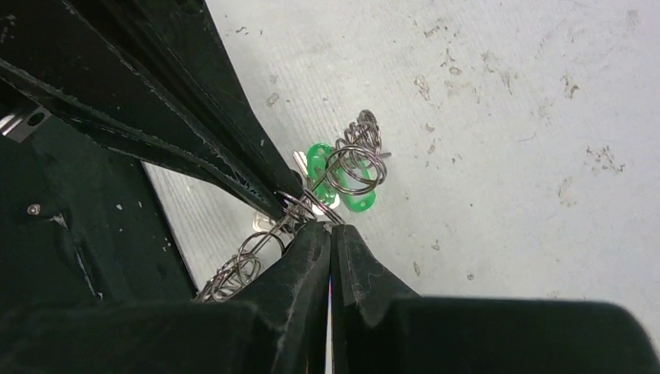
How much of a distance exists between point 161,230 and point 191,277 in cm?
4.1

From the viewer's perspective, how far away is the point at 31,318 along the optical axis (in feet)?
0.113

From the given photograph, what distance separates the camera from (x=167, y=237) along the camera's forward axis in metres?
0.310

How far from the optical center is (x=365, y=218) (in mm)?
326

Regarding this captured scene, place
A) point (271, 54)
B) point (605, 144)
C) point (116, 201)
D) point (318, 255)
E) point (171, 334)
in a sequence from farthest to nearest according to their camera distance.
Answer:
point (605, 144), point (271, 54), point (116, 201), point (318, 255), point (171, 334)

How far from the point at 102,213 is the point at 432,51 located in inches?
11.34

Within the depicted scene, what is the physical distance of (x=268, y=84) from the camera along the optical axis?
326 millimetres

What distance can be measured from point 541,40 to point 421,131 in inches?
5.51

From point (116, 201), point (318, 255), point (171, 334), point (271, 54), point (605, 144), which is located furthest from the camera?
point (605, 144)

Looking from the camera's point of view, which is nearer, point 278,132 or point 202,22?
point 202,22

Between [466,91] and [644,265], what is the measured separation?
214 mm

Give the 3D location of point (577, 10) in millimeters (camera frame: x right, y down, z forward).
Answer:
(223, -158, 361)

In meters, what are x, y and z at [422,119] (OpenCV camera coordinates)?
(0.075, -0.055, 0.337)

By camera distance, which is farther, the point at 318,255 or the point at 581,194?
the point at 581,194

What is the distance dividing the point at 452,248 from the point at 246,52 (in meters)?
0.226

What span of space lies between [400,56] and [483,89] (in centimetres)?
7.6

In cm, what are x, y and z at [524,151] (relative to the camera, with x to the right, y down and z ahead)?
(16.4, -3.0, 34.4)

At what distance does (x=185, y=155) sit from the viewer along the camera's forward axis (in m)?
0.121

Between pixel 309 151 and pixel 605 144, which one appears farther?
pixel 605 144

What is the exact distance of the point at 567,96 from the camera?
1.157 ft

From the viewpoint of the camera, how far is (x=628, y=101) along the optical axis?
359 mm

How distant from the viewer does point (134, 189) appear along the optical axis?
309 millimetres

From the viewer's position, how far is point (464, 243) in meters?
0.332
